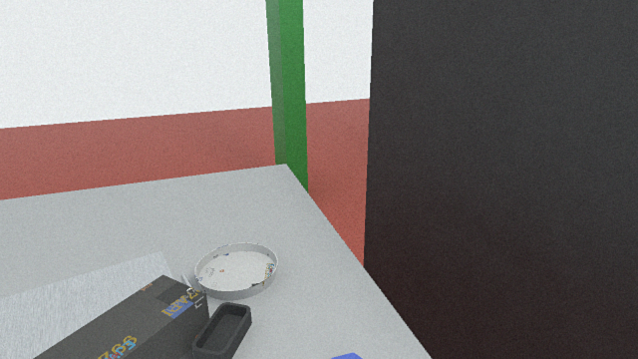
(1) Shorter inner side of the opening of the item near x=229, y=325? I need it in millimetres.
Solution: 30
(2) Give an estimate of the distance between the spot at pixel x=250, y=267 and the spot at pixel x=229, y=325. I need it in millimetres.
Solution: 108
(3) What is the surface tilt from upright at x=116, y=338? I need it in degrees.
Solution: 90
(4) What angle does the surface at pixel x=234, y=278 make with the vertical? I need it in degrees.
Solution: 90
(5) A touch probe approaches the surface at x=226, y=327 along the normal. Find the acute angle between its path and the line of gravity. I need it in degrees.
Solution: 0
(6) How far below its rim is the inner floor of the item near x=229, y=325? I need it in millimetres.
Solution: 14
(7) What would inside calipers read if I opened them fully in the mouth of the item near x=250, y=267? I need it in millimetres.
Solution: 105
